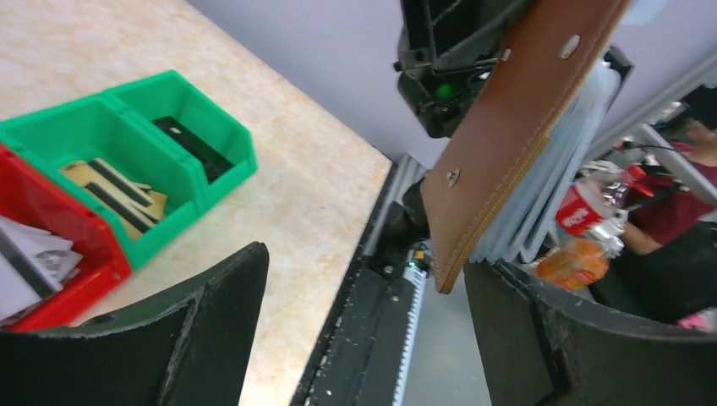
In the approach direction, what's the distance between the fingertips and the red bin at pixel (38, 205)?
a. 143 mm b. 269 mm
a.
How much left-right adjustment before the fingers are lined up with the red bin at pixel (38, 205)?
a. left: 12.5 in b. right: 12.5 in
a.
